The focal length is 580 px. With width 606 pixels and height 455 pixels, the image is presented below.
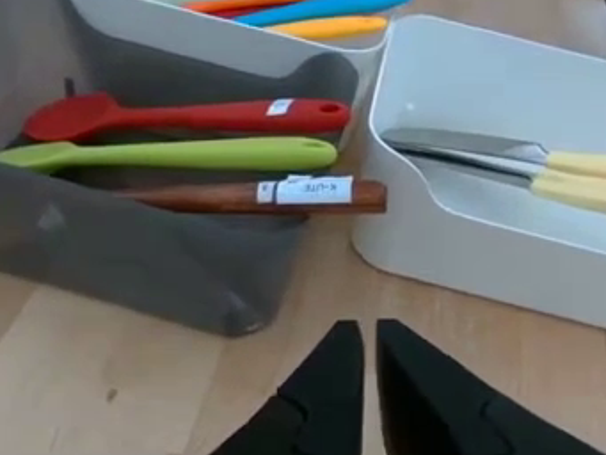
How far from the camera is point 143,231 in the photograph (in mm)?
221

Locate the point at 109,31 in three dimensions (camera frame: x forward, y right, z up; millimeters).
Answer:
(319, -107, 108)

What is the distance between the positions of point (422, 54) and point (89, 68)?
197mm

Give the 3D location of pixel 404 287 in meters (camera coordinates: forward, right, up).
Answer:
(0.301, 0.053, -0.031)

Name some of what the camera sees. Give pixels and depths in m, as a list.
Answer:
- red spatula [183, 118]: 0.282 m
- green spoon [173, 157]: 0.251 m
- brown-handled utensil [255, 194]: 0.213 m

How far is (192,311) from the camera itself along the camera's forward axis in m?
0.257

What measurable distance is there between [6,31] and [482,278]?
27.9cm

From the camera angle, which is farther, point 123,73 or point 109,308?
point 123,73

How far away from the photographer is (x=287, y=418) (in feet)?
0.220

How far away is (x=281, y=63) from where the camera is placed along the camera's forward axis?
1.002 feet

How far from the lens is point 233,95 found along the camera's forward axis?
32.4 centimetres

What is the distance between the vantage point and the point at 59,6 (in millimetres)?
314

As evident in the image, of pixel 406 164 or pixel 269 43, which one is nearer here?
pixel 406 164

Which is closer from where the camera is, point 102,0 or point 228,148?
point 228,148

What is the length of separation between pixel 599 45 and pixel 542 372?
384 mm

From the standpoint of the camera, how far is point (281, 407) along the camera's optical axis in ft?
0.231

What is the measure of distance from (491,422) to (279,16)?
31.5 centimetres

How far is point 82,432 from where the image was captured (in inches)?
8.98
